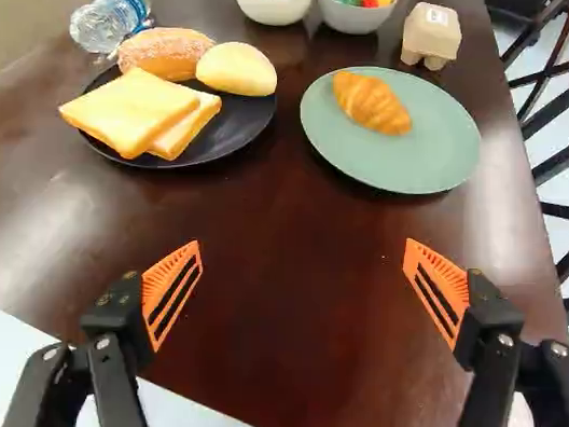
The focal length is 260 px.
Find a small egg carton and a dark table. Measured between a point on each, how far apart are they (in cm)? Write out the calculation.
Small egg carton: pixel (431, 33), depth ≈ 44.2 cm
Dark table: pixel (271, 348), depth ≈ 21.2 cm
Difference in the image plane ≈ 47.2 cm
Depth difference = 44.2 − 21.2 = 23.0 cm
Total distance = √(difference in the image plane² + depth difference²) = √(47.2² + 23.0²) = 52.5 cm
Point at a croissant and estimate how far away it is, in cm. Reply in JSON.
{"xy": [373, 105], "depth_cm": 35.3}
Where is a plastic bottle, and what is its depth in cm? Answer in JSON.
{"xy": [111, 17], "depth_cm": 39.8}
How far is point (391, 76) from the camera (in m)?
0.44
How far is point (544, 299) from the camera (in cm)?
25.4
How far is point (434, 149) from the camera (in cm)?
35.5
